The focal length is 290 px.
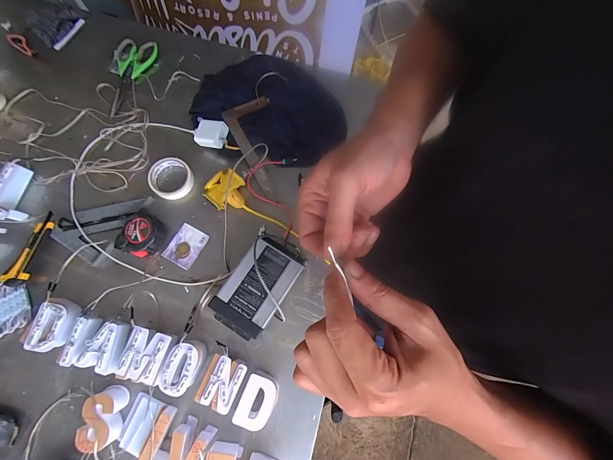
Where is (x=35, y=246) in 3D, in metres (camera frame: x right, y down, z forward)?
(-0.571, 0.035, 0.617)

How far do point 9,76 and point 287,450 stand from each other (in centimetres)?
113.2

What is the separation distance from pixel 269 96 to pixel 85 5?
7.051 feet

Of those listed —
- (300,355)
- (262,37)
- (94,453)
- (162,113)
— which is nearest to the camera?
(300,355)

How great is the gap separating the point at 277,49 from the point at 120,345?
1.449m

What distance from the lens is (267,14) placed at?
1425 mm

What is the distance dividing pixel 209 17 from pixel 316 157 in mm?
1344

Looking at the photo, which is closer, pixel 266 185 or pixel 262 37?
pixel 266 185

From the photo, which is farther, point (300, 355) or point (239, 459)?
point (239, 459)

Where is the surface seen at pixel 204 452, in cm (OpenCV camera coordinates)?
(-17.1, 37.0, 48.8)

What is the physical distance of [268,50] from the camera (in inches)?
56.93

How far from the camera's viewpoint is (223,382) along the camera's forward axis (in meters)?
0.512

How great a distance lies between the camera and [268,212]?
25.48 inches

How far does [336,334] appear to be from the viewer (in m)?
0.172

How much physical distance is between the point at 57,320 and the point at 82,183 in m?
0.306

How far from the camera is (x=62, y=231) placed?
629 mm

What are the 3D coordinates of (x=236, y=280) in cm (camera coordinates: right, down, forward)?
(-13.4, 9.6, 56.1)

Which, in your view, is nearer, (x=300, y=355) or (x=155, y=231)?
(x=300, y=355)

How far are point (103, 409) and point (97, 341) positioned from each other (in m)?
0.115

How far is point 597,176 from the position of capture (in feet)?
0.851

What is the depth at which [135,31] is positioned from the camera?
0.802m

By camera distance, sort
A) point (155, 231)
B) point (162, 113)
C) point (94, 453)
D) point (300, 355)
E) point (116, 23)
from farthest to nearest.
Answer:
point (116, 23) > point (162, 113) > point (155, 231) > point (94, 453) > point (300, 355)

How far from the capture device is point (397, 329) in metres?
0.188
